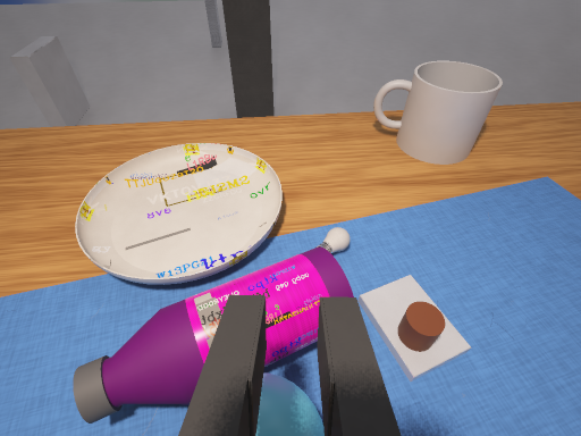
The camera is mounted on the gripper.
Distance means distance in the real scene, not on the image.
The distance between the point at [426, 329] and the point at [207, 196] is 230 mm.
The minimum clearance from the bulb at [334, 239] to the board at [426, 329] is 41 mm.
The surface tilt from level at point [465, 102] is 90 deg.
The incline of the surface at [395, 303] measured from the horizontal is 0 deg.
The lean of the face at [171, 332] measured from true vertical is 87 deg.
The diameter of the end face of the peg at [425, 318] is 23 mm.
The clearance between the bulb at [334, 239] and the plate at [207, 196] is 39 mm.
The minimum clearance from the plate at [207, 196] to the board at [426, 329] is 87 mm.
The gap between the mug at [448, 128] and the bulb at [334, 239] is 165 mm.
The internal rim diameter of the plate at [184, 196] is 179 mm.
